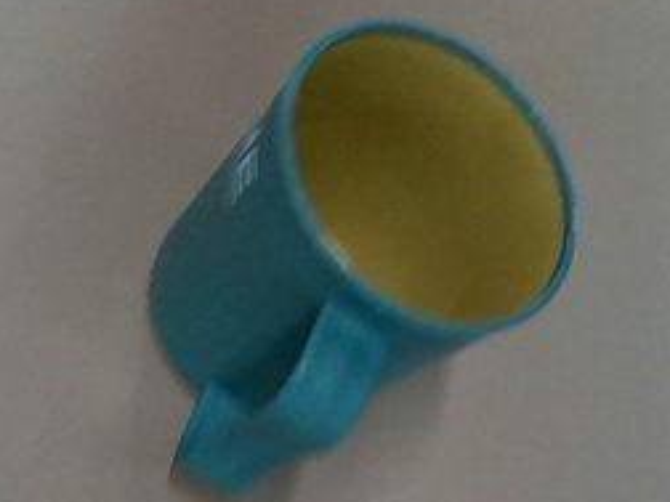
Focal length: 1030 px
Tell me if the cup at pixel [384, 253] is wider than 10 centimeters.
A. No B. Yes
A
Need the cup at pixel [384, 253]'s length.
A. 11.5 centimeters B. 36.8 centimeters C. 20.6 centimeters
A
